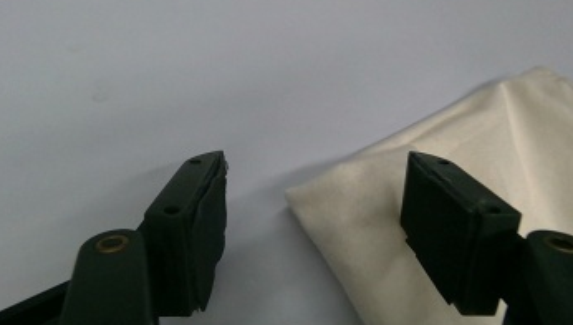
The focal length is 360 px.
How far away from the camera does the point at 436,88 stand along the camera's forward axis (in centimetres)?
16.1

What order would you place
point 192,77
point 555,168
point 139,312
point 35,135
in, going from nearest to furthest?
point 139,312
point 35,135
point 192,77
point 555,168

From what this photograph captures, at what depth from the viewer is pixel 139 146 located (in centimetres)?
11.7

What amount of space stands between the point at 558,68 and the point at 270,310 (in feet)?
0.65

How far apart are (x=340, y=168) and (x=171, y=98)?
65 mm

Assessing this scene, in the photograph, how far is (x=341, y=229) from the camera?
0.12 m

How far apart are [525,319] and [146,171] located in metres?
0.10

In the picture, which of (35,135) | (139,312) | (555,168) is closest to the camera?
(139,312)

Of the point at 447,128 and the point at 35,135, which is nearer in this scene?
the point at 35,135

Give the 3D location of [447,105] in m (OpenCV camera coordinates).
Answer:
(0.072, -0.025, 0.159)

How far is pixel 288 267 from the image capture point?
11.3cm

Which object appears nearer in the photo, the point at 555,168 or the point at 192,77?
the point at 192,77

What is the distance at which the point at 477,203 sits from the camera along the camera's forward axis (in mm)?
75

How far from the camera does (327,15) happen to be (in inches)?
6.35

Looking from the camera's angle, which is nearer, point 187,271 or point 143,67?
point 187,271

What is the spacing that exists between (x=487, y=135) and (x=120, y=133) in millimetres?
148

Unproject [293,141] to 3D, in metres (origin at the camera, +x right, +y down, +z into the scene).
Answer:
(0.003, -0.007, 0.131)

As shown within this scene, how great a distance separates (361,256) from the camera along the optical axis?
0.12m

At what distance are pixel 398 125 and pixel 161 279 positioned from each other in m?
0.11

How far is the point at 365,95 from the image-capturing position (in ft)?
0.49

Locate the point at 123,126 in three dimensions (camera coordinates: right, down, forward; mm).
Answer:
(-54, -12, 118)

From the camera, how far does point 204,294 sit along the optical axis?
74 mm

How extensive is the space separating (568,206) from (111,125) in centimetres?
18.5
